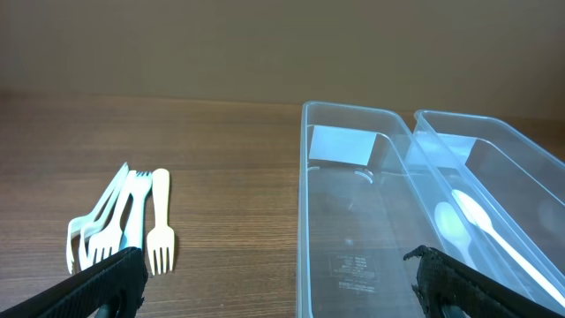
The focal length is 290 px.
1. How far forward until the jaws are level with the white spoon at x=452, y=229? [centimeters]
The white spoon at x=452, y=229: 16.1 cm.
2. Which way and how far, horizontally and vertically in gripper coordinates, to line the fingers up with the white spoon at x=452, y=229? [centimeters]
Shift 17.5 cm to the right and 12.1 cm down.
